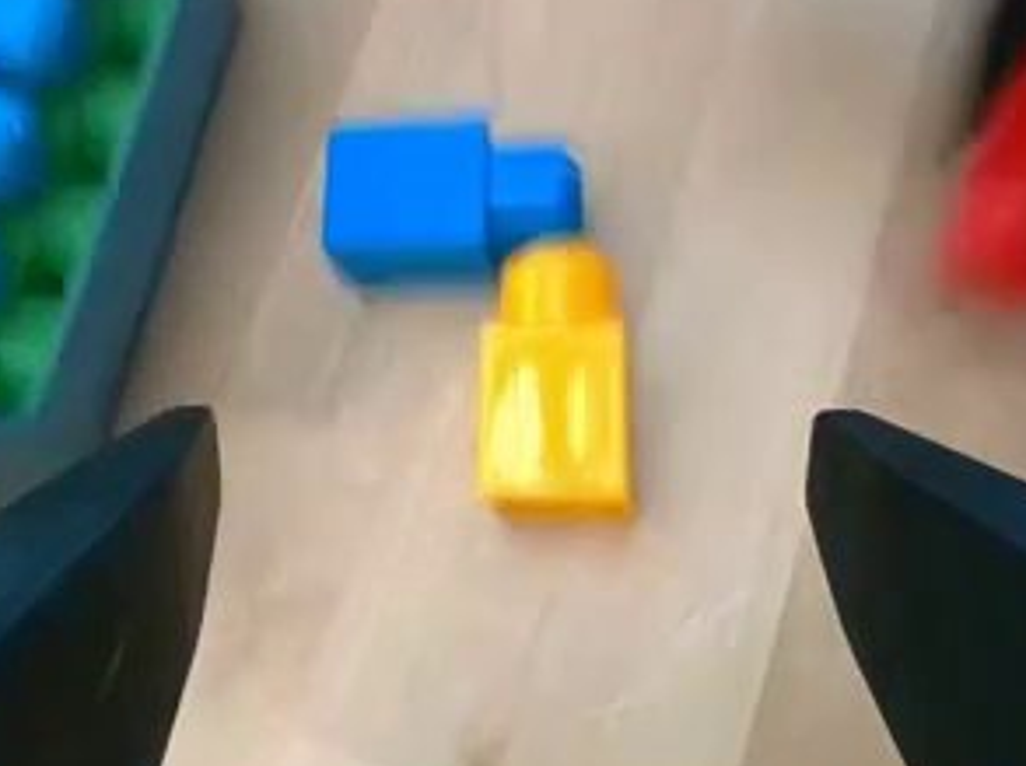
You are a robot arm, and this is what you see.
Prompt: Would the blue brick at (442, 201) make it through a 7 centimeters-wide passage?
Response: yes

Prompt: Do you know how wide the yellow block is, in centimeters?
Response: roughly 3.0 centimeters

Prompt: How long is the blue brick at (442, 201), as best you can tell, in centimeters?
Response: roughly 5.8 centimeters

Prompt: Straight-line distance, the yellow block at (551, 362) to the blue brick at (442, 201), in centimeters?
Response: roughly 4.6 centimeters

